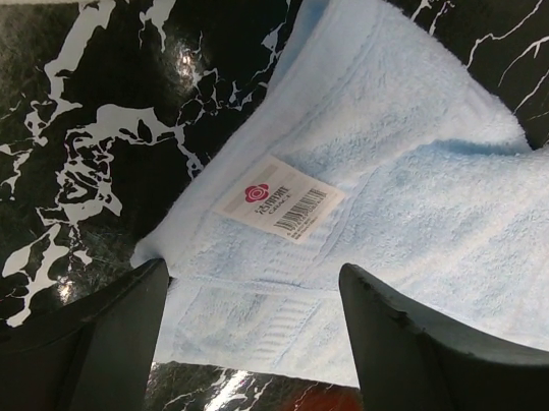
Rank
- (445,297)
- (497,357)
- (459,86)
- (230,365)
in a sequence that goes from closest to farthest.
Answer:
1. (497,357)
2. (459,86)
3. (230,365)
4. (445,297)

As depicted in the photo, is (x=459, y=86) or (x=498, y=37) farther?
(x=498, y=37)

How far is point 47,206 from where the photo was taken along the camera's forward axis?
0.444ft

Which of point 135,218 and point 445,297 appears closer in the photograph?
point 135,218

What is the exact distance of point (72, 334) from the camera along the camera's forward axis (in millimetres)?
75

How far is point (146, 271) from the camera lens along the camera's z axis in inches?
4.90

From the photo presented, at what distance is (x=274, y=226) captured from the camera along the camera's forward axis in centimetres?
15.9

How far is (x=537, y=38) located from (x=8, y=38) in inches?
7.74

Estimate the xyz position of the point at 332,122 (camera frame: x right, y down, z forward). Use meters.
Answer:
(0.018, -0.026, 0.129)

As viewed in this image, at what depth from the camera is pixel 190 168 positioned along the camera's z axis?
14.8cm

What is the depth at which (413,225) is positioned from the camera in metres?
0.187

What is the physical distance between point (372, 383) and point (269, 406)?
0.171 metres

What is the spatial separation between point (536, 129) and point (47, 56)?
0.216 m

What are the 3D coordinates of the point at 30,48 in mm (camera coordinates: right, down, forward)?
(-69, -45, 111)

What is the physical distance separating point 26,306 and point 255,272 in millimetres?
95

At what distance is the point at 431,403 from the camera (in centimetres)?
7.4

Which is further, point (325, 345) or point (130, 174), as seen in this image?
point (325, 345)

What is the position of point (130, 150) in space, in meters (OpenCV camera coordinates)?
(-0.050, -0.019, 0.136)

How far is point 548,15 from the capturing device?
169 mm

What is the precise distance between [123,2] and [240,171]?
5.9cm

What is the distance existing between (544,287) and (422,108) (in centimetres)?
21.5

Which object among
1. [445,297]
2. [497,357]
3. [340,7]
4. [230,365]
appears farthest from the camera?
[445,297]

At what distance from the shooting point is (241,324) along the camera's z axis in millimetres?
196
